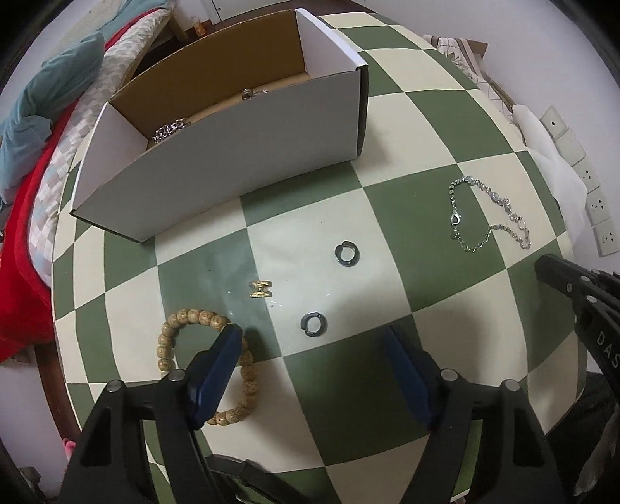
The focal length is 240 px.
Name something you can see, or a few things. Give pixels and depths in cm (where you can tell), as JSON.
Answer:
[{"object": "white cardboard box", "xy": [232, 155], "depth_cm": 10.8}, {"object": "green-and-cream checked tabletop", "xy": [407, 116], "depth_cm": 14.7}, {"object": "wooden bead bracelet", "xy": [170, 337]}, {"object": "little gold charm", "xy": [260, 289], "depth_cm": 13.4}]

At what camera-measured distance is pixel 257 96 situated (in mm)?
78

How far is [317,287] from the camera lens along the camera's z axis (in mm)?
131

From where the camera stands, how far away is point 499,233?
12.3 centimetres

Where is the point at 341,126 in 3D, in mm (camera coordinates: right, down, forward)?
(16, -72, 110)

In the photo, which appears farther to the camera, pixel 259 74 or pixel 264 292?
pixel 259 74

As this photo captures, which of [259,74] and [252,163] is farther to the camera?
[259,74]

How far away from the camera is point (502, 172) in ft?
0.426

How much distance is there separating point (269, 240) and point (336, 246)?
0.129 feet

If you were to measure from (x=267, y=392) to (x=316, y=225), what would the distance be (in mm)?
102

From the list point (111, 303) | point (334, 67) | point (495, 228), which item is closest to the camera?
point (334, 67)

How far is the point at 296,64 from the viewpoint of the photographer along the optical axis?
0.510ft

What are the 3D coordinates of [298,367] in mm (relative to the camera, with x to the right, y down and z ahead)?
(-7, 58, 123)

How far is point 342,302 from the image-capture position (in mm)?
127

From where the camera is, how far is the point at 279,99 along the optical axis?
82 millimetres

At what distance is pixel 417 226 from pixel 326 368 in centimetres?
9.7

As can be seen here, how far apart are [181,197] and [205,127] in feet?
0.182

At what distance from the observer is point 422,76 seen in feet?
0.510
